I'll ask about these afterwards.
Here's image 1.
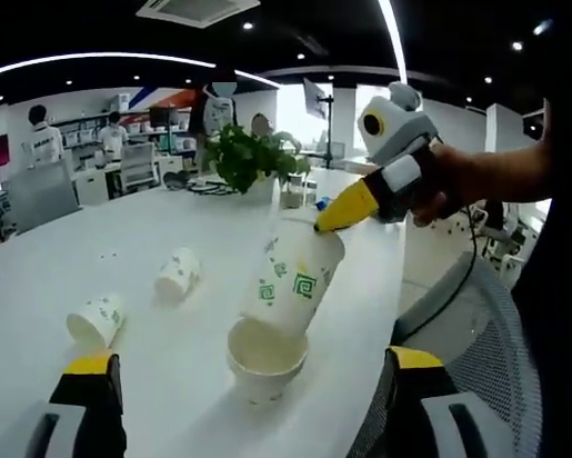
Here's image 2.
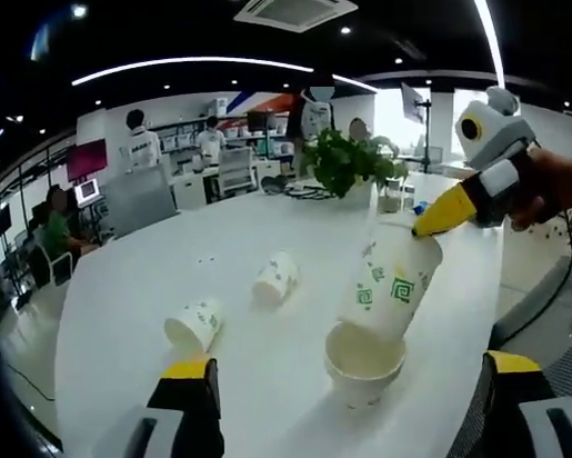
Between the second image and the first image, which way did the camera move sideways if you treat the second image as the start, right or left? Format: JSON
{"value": "right"}
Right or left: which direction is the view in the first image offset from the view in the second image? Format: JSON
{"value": "right"}
